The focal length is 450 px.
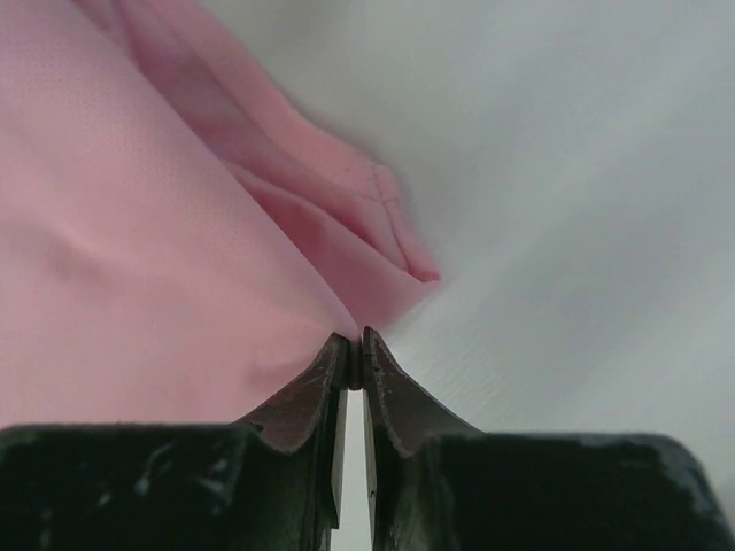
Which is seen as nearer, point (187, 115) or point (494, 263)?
point (187, 115)

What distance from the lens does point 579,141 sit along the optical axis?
0.18 m

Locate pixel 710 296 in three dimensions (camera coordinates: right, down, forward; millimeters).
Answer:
(157, 8, 204)

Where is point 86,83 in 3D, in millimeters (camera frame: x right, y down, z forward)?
(-83, -58, 132)

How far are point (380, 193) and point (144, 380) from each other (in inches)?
4.59

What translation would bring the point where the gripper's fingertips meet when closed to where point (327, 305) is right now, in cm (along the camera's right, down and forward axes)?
(-1.0, -1.1, 0.4)

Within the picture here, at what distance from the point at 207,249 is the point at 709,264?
21.3 centimetres

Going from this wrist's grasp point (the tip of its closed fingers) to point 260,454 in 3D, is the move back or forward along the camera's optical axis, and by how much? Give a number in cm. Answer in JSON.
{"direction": "back", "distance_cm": 11.0}

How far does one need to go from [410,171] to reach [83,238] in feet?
0.40

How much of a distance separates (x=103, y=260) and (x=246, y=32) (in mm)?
96

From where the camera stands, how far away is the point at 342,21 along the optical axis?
16.1cm

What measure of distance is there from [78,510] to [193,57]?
0.16 meters

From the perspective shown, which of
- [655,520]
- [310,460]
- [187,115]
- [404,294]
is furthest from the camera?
[404,294]

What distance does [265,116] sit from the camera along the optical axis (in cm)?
16.2

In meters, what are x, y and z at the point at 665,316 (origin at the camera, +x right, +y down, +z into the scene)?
(0.136, 0.017, 0.204)

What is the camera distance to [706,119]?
18.4 cm

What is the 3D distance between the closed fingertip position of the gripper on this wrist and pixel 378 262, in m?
0.04

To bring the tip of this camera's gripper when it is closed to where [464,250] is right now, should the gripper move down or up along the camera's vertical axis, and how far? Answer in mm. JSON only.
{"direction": "up", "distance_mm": 32}

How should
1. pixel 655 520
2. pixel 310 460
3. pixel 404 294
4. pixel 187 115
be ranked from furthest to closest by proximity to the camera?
pixel 404 294 → pixel 187 115 → pixel 310 460 → pixel 655 520

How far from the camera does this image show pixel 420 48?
0.544 ft

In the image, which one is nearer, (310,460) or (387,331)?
(310,460)

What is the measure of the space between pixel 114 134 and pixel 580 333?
19.6 cm

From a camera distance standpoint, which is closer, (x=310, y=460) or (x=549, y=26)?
(x=310, y=460)

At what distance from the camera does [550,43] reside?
170 mm

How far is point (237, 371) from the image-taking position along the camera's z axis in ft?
0.56

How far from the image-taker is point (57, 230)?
0.510 ft

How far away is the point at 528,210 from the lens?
0.606 feet
